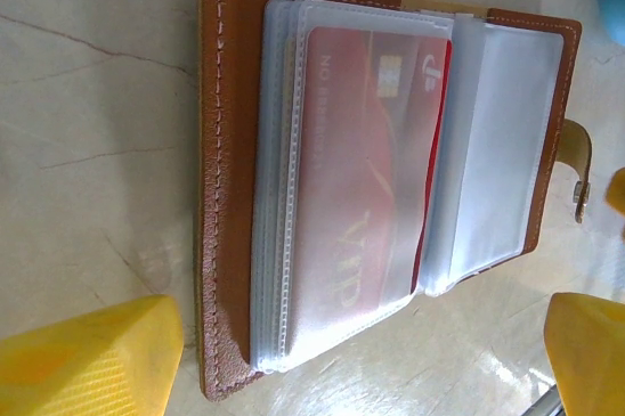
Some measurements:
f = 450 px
How far do the arm's fingertips sit from the red card at (365, 184), in cm? Roughly is fine.

4 cm

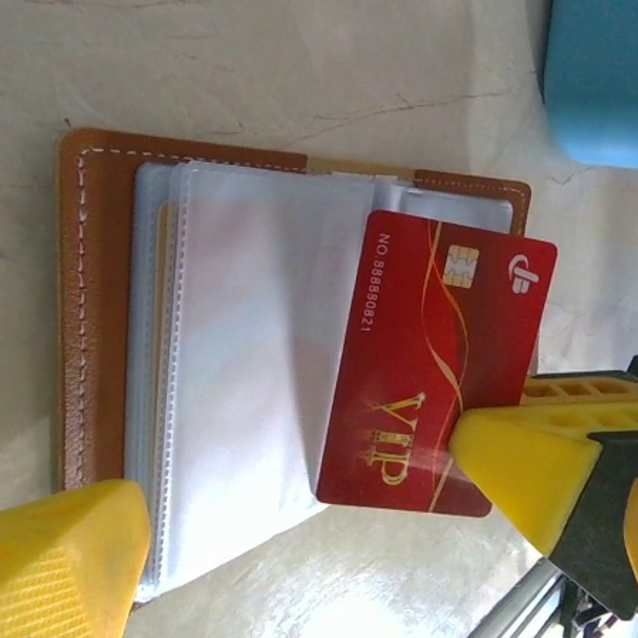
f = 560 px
How far do the arm's fingertips sit from the red plastic VIP card, in cm? Roughly is fine.

7 cm

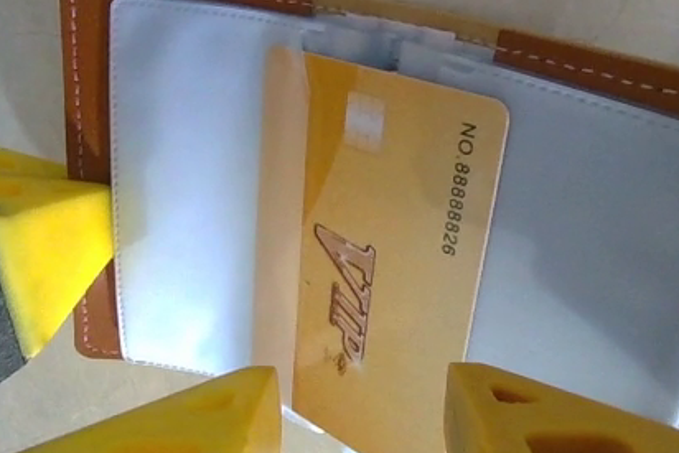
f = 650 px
How far do the arm's fingertips sit from the gold credit card, in cm? Roughly is fine.

4 cm

